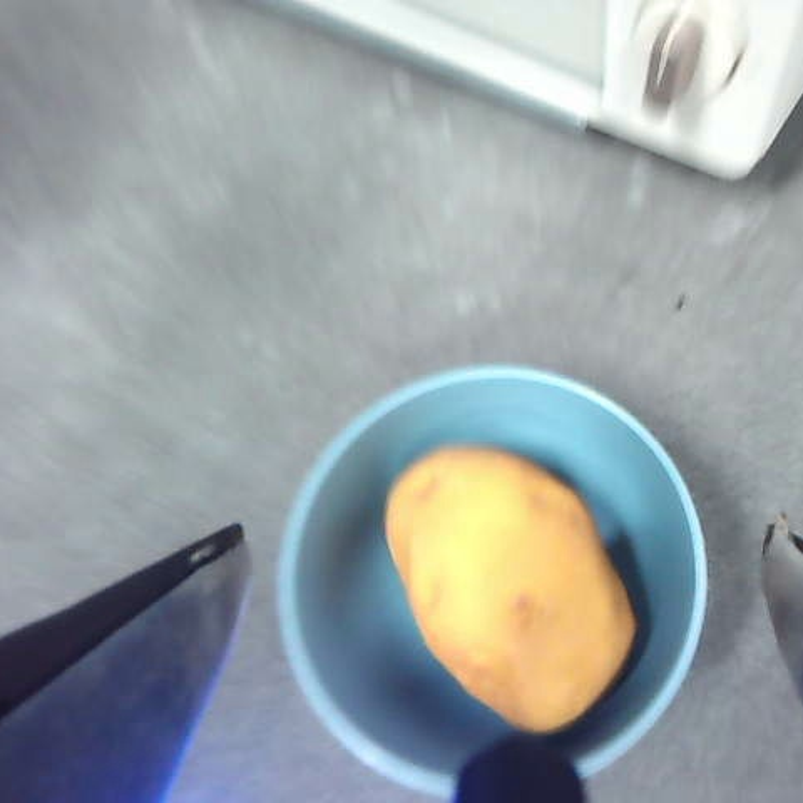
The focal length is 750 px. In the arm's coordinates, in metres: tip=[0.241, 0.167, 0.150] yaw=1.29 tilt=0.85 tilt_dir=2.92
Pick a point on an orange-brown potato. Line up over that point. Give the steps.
Orange-brown potato: at (511, 586)
Going straight down, the gripper lands at: (523, 635)
Gap right in the image ≈ -0.003 m
Gap up in the image ≈ 0.013 m
Image right, in the arm's axes = (cos(yaw), sin(yaw)) = (cos(1.29), sin(1.29)) = (0.277, 0.961)
Image up, in the arm's axes = (-sin(yaw), cos(yaw)) = (-0.961, 0.277)
Move = gap right × image right + gap up × image up = -0.003 × (0.277, 0.961) + 0.013 × (-0.961, 0.277) = (-0.013, 0.001) m
New position = tip + move = (0.241, 0.167) + (-0.013, 0.001) = (0.228, 0.168) m
Length of the move = √((-0.013)² + 0.001²) = 0.013 m
Lined up before the move (within 0.02 m)? 0.013 < 0.02, so yes
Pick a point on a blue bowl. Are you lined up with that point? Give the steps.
Blue bowl: at (335, 577)
Going straight down, the gripper lands at: (523, 635)
Gap right in the image ≈ -0.059 m
Gap up in the image ≈ 0.020 m
Image right, in the arm's axes = (cos(yaw), sin(yaw)) = (cos(1.29), sin(1.29)) = (0.277, 0.961)
Image up, in the arm's axes = (-sin(yaw), cos(yaw)) = (-0.961, 0.277)
Move = gap right × image right + gap up × image up = -0.059 × (0.277, 0.961) + 0.020 × (-0.961, 0.277) = (-0.036, -0.051) m
New position = tip + move = (0.241, 0.167) + (-0.036, -0.051) = (0.205, 0.116) m
Length of the move = √((-0.036)² + (-0.051)²) = 0.062 m
Lined up (within 0.02 m)? 0.062 ≥ 0.02, so no
